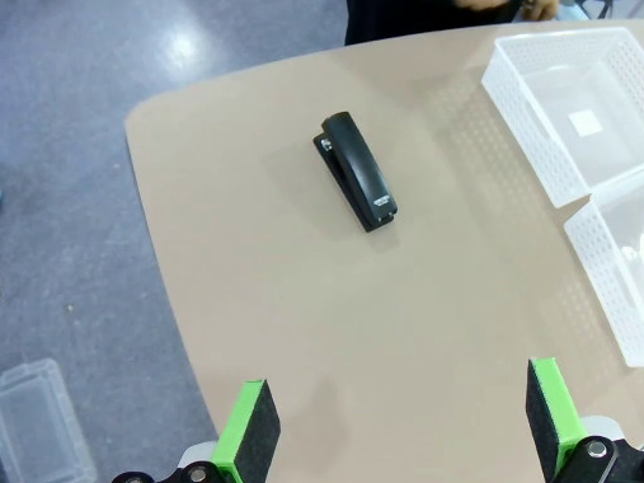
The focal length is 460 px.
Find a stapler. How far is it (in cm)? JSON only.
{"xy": [358, 172], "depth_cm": 43.5}
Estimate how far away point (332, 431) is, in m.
0.405
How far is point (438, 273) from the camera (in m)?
0.471
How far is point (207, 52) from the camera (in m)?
1.580
